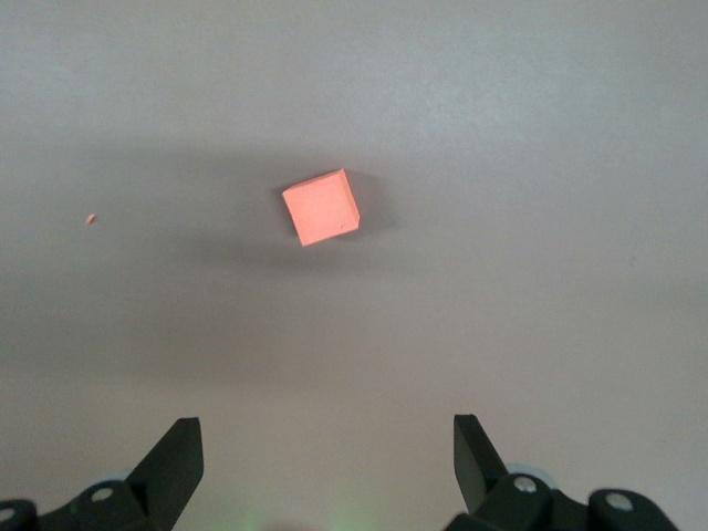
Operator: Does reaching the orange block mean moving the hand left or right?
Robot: Left
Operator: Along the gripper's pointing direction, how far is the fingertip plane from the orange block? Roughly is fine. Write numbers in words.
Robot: Two hundred eighty-eight millimetres
